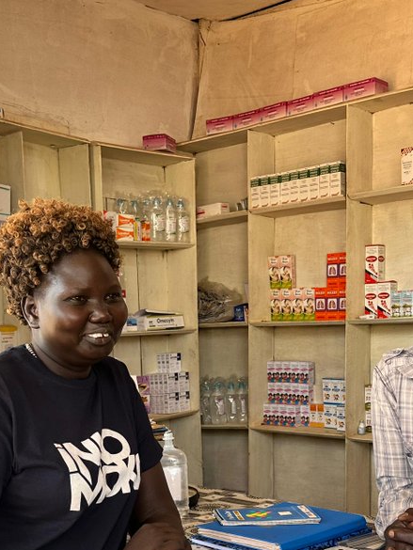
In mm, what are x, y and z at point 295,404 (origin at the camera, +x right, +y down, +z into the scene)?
(527, 766, 4687)

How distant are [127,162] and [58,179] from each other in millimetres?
517

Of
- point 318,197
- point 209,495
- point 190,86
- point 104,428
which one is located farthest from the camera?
point 190,86

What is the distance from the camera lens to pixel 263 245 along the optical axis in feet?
16.3

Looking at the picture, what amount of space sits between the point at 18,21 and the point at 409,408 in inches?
135

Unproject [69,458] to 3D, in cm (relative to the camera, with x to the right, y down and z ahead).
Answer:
(-25, 33, 143)

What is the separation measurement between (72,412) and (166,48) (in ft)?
13.7

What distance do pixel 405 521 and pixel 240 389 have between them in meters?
3.56

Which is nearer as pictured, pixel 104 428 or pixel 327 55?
pixel 104 428

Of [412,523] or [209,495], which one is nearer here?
[412,523]

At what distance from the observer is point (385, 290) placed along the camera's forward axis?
435cm

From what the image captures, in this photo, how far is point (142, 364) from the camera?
4908mm

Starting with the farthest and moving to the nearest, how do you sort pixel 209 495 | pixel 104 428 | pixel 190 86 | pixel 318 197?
pixel 190 86, pixel 318 197, pixel 209 495, pixel 104 428

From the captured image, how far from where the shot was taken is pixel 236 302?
5190 millimetres

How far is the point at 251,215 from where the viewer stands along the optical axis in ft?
16.1

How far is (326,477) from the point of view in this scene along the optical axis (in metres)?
4.76

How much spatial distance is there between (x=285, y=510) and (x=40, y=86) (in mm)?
3295

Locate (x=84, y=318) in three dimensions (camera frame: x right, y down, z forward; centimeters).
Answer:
(-23, 8, 150)

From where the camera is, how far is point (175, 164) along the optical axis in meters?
5.18

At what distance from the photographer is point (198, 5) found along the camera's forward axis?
520 cm

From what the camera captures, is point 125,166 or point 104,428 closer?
point 104,428

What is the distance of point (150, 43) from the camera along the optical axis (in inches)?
206

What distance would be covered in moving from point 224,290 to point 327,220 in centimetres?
83
